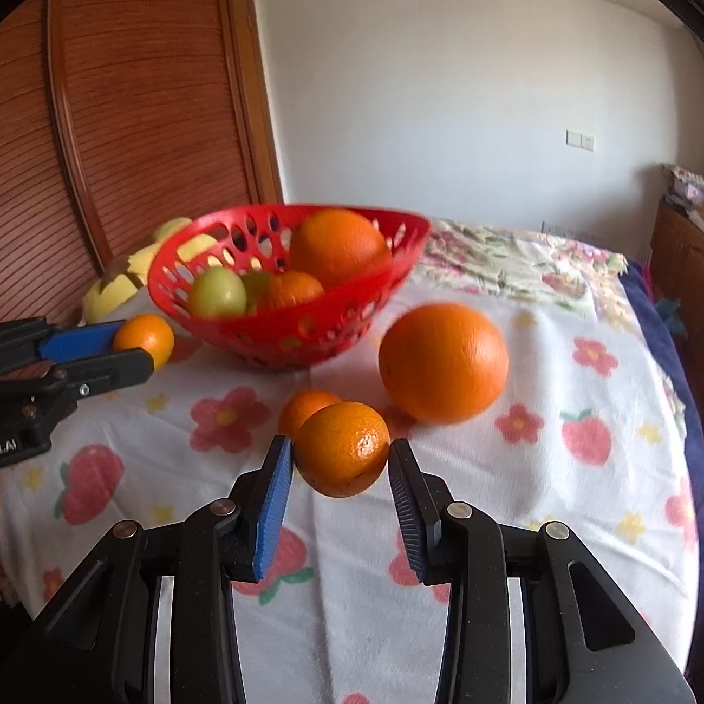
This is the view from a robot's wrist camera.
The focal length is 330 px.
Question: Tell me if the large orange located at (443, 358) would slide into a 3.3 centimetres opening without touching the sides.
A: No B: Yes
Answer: A

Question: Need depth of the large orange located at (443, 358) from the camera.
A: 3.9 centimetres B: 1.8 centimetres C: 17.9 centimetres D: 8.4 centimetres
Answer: C

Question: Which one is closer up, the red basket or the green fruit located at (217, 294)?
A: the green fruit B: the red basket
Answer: B

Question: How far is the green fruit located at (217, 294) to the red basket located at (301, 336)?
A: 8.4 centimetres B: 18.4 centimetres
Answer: A

